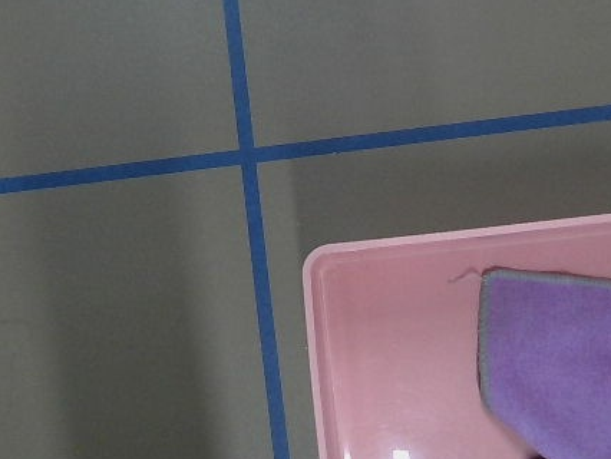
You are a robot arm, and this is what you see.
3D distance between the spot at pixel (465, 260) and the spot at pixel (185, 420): 0.210 m.
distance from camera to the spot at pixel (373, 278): 0.434 m.
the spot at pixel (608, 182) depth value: 0.437 m.
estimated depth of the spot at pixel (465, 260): 0.434 m.
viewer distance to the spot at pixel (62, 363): 0.434 m.
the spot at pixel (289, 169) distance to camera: 0.439 m.
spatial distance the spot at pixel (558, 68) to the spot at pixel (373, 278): 0.187 m.
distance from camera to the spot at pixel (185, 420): 0.433 m.
